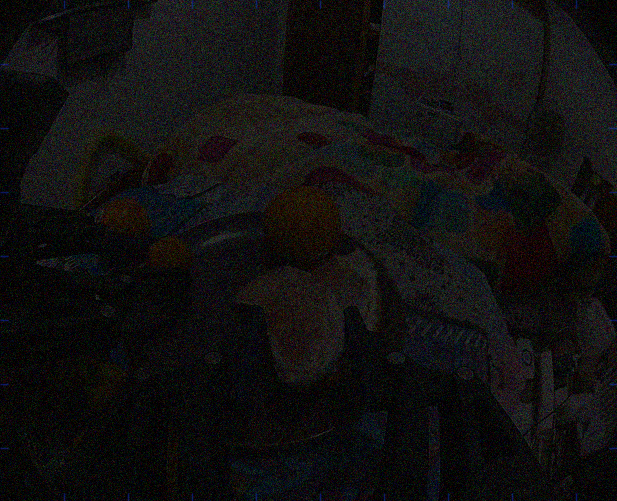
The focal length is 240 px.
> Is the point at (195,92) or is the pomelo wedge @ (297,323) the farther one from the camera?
point at (195,92)
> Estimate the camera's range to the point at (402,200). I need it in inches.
15.4
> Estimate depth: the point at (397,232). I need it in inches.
10.6
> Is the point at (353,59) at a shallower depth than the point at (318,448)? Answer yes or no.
no
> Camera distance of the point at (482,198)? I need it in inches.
18.2
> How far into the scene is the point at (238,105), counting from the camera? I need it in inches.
23.4
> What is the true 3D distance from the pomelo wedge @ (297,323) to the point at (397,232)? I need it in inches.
8.2
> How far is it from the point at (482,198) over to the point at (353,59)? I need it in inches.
87.6
